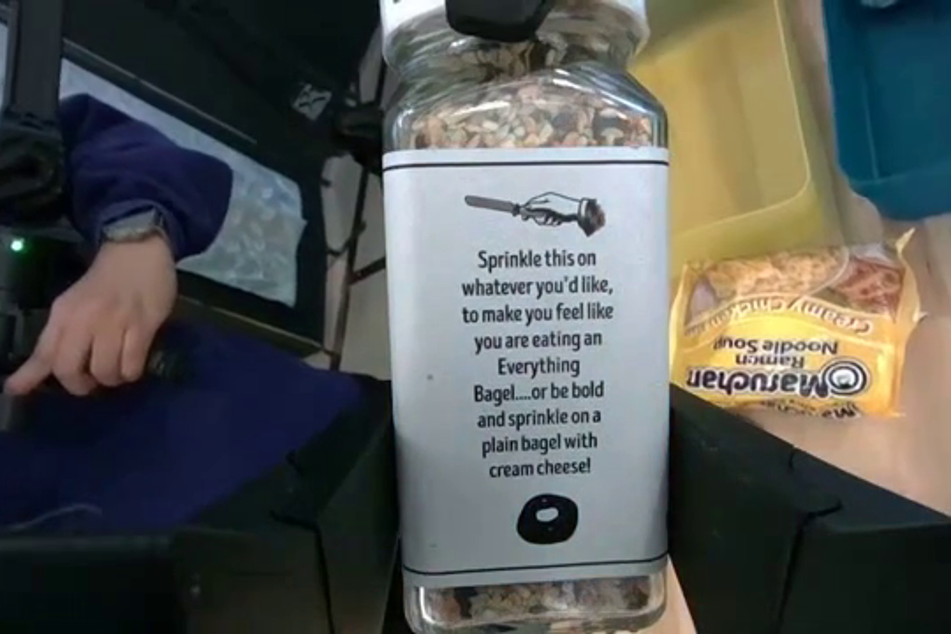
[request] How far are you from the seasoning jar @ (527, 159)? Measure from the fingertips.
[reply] 0.05 m.
